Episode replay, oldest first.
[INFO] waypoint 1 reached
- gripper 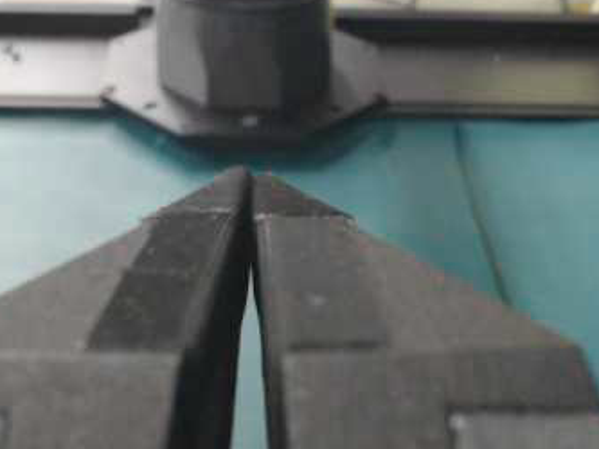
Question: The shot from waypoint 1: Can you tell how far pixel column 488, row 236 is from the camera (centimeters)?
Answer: 67.7 cm

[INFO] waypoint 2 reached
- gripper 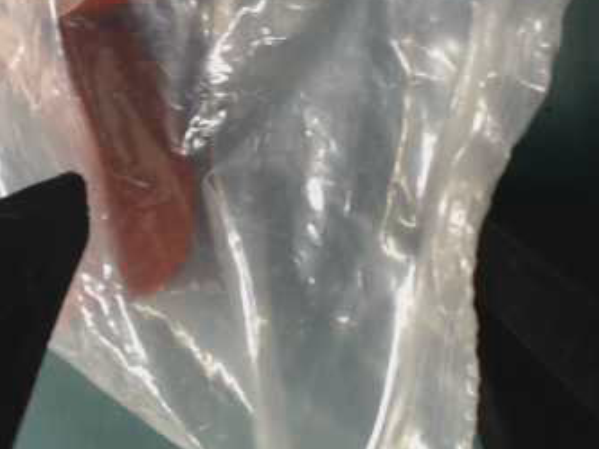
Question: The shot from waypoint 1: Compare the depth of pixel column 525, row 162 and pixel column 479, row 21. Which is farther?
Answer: pixel column 479, row 21

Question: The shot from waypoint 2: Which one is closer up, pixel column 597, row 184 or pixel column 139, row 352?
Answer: pixel column 597, row 184

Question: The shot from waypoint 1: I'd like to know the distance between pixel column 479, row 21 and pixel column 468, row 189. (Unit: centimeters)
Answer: 23.0 cm

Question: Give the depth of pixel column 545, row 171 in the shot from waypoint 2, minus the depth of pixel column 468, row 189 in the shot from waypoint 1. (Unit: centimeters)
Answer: -56.1 cm

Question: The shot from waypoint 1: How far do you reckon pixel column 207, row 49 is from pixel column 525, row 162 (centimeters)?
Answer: 21.5 cm

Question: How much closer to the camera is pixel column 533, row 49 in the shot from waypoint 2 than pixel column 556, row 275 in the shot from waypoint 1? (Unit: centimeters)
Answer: 50.0 cm

